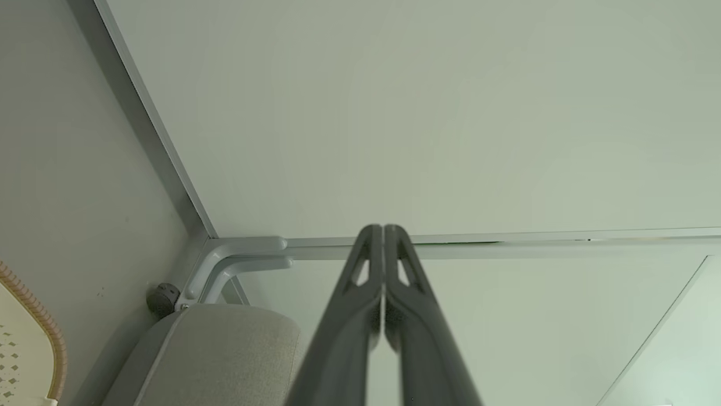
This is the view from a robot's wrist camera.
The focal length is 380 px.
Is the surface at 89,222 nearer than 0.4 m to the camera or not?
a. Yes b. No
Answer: b.
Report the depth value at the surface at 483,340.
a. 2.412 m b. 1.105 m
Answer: b.
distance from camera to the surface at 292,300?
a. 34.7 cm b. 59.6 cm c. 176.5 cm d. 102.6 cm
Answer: d.
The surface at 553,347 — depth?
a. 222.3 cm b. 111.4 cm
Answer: b.
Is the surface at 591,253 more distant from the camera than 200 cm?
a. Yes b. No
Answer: b.
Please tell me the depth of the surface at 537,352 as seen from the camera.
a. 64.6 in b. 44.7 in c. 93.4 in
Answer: b.
